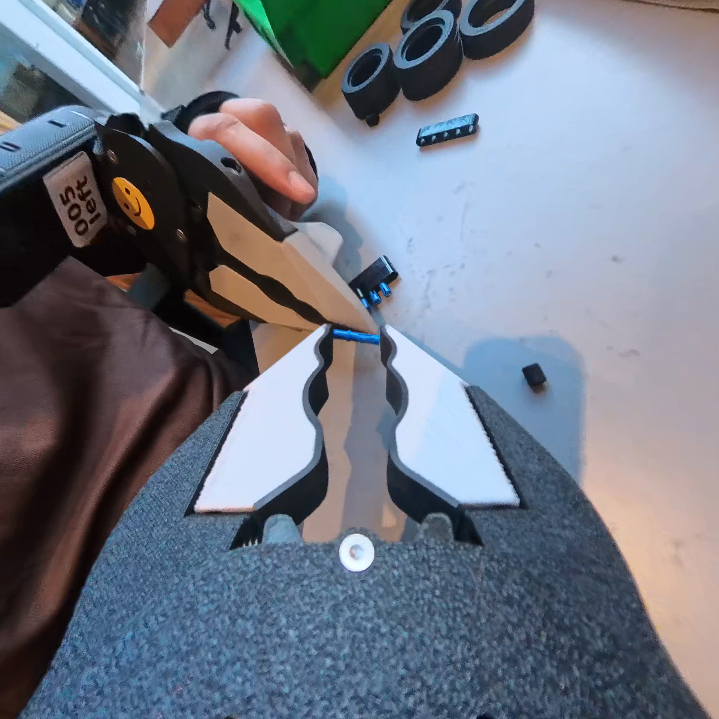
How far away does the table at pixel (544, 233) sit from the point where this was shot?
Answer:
15.0 centimeters
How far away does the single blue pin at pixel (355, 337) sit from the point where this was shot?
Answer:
15.8 centimeters
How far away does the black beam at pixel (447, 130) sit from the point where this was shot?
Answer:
19.0 centimeters
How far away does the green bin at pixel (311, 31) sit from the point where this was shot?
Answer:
25.8 centimeters
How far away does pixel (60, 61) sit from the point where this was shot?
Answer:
296.6 centimeters
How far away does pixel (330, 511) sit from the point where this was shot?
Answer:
17.2 centimeters
